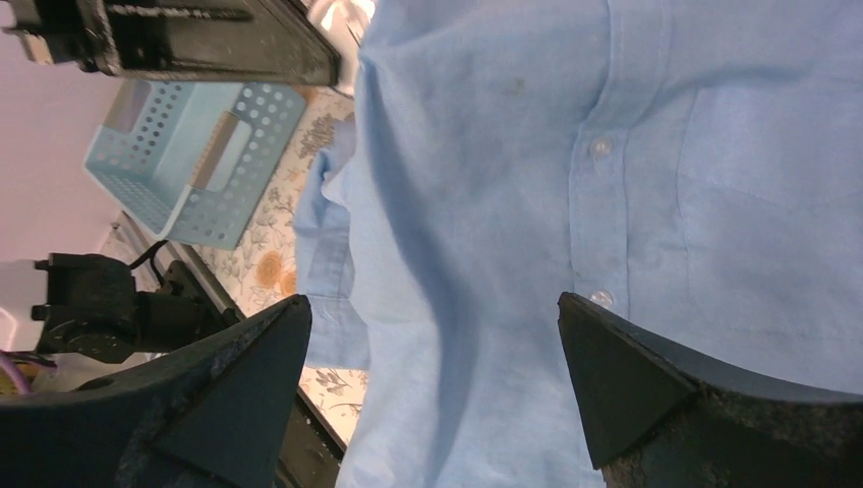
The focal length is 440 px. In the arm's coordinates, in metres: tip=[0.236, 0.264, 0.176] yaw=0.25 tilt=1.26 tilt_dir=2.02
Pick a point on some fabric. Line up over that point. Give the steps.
Fabric: pixel (610, 146)
Where the gripper would land: (568, 347)
Gap right in the picture: about 0.052 m
Gap up in the picture: about 0.089 m
Picture right, in the arm's axes = (cos(yaw), sin(yaw)) = (cos(0.25), sin(0.25)) = (0.969, 0.247)
Picture up, in the arm's axes = (-sin(yaw), cos(yaw)) = (-0.247, 0.969)
Move = gap right * picture right + gap up * picture up = 0.052 * (0.969, 0.247) + 0.089 * (-0.247, 0.969) = (0.028, 0.099) m
Target = tip + move = (0.236, 0.264) + (0.028, 0.099) = (0.264, 0.363) m
Distance to move = sqrt(0.028^2 + 0.099^2) = 0.103 m
Lined up before the move (within 0.02 m)? 0.103 >= 0.02, so no
